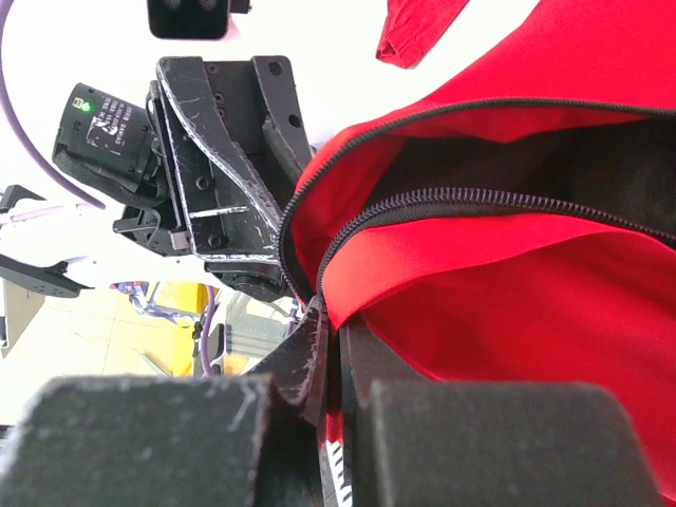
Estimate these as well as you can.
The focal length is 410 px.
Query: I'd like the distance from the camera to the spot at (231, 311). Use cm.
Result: 82.9 cm
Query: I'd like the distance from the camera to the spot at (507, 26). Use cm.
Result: 38.3 cm
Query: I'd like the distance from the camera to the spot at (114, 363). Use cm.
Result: 261.1 cm
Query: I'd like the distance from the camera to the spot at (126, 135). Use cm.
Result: 26.2 cm
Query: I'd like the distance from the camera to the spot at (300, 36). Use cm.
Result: 60.6 cm
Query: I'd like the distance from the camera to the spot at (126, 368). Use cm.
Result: 263.9 cm
